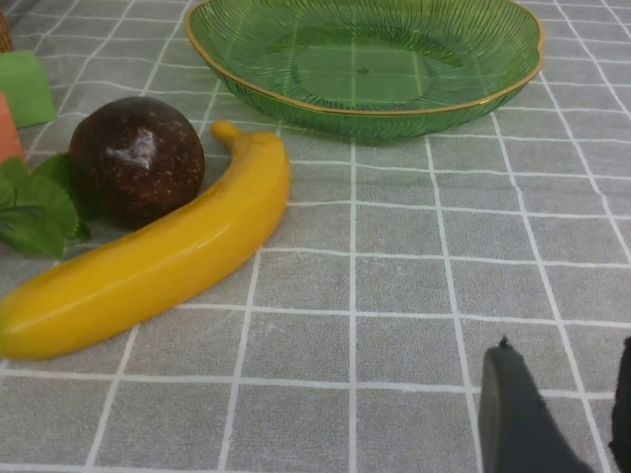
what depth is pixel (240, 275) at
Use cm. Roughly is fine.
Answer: 30
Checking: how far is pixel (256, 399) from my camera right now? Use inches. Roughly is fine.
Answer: 10
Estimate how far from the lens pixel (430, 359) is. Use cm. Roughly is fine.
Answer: 26
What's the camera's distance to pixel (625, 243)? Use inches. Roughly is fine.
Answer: 12
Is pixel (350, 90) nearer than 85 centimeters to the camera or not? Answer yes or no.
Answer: yes
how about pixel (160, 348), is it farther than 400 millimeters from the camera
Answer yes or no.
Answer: no
